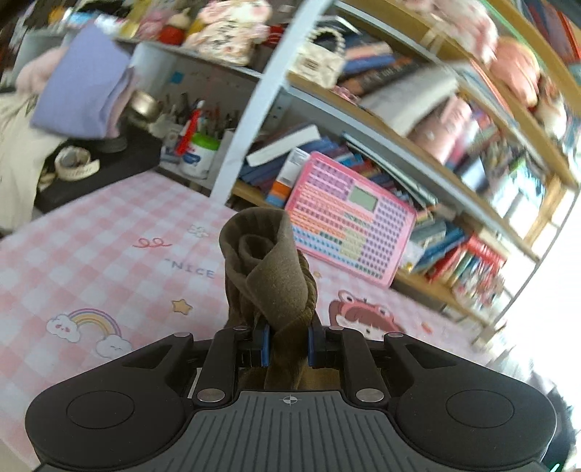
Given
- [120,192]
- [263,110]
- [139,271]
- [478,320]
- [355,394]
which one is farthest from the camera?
[478,320]

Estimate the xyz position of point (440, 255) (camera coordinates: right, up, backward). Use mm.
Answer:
(431, -15, -701)

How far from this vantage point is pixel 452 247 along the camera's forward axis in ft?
2.251

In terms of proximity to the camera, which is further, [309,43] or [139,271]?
[309,43]

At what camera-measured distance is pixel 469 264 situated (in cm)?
76.2

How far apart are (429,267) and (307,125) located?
536 mm

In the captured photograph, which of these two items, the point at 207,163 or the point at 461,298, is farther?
the point at 461,298

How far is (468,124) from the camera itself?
0.497m

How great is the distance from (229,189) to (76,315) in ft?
1.434

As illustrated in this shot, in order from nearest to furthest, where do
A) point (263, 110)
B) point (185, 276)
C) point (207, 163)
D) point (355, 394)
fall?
point (355, 394) → point (185, 276) → point (263, 110) → point (207, 163)

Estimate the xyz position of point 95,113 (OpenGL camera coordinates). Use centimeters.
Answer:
(-35.1, 24.7, -34.6)

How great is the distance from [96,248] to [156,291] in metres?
0.111

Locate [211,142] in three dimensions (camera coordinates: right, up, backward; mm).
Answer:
(-199, 267, -617)

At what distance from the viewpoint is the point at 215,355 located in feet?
0.258

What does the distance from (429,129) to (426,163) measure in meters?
0.127

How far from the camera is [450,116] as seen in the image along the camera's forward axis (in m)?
0.472

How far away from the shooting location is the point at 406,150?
0.618 m

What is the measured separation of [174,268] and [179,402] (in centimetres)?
32.9

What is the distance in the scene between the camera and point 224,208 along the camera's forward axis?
58.1 cm

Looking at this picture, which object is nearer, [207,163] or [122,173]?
[122,173]

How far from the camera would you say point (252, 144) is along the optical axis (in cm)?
56.7

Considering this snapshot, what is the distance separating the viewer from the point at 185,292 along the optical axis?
0.328m

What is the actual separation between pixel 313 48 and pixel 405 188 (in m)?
0.402
